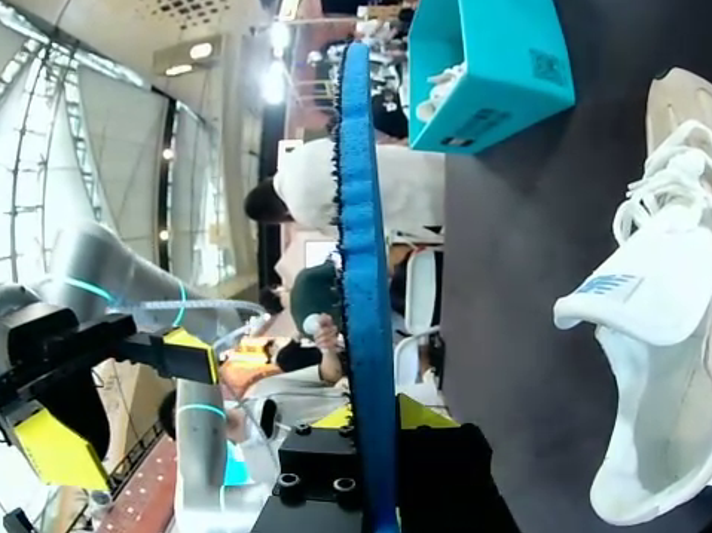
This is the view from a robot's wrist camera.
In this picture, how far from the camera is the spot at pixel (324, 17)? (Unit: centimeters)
It's 449.4 centimeters away.

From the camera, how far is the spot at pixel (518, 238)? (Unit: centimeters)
The depth is 43.7 centimeters.

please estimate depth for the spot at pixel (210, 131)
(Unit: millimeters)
The spot at pixel (210, 131) sits about 5631 millimeters away.

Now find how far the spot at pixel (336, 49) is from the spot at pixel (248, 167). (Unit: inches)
Just about 138.8 inches.

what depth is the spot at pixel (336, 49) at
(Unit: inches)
The camera is 140.5 inches from the spot at pixel (336, 49).

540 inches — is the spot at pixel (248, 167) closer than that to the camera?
Yes

